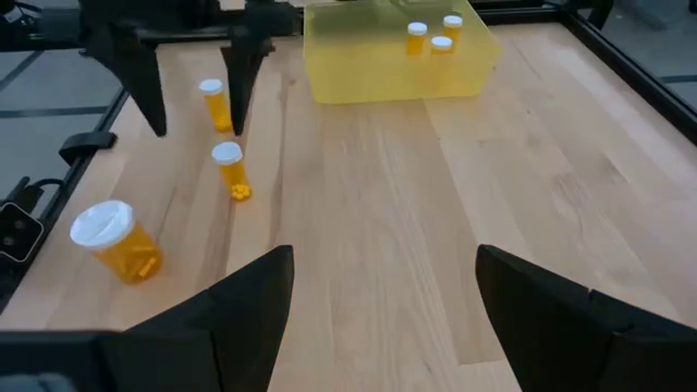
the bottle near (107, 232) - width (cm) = 4
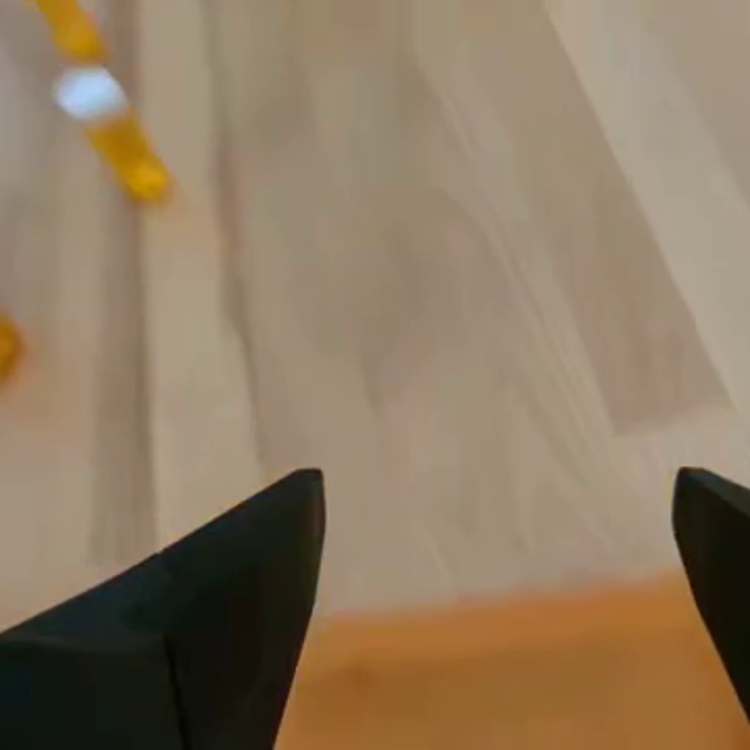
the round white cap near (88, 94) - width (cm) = 3
